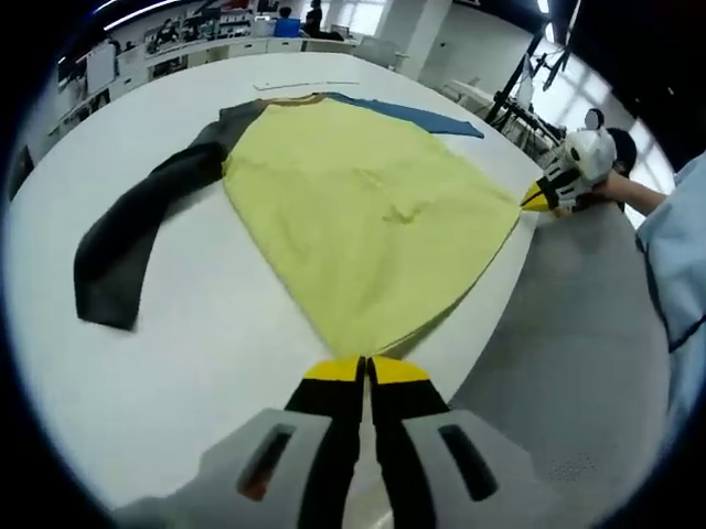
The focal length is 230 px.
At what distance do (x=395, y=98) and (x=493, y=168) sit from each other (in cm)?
30.1

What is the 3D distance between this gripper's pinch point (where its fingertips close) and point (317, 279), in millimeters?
68

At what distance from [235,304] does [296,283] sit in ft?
0.162

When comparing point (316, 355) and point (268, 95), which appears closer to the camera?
point (316, 355)

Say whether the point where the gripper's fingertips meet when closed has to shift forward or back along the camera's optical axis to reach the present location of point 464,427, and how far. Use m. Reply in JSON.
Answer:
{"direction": "back", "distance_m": 0.072}

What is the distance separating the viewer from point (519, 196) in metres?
0.367

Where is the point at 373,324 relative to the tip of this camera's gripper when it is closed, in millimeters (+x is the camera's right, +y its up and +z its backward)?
(10, 6, -34)

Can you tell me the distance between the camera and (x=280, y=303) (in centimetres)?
16.0

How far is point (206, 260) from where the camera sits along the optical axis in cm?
16.3

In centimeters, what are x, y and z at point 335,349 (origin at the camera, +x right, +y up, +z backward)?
(-1.8, -6.0, -14.7)

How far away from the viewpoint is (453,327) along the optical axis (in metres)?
0.180

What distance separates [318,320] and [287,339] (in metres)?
0.026

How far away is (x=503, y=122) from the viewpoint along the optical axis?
134.8 cm

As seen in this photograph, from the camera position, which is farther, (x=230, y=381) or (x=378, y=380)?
(x=230, y=381)

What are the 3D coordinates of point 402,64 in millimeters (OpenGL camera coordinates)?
(666, 3333, -2867)

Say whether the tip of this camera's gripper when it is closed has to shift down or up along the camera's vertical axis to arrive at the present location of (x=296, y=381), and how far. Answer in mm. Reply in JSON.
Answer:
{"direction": "down", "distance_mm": 28}

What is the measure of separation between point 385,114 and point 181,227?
0.393m

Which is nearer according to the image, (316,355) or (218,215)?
(316,355)

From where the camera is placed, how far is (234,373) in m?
0.124

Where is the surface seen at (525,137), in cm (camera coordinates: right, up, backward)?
(151.8, 115.2, -154.7)

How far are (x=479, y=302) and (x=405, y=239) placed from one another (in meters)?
0.094

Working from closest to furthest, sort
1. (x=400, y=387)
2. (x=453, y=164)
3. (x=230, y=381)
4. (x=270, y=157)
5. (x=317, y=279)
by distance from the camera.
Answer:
(x=400, y=387), (x=230, y=381), (x=317, y=279), (x=270, y=157), (x=453, y=164)

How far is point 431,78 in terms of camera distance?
347.9 centimetres

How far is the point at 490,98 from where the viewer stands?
1742 mm

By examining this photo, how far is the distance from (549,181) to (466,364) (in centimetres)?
32.2

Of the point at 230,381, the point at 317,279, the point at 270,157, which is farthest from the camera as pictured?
the point at 270,157

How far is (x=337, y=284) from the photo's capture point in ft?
0.563
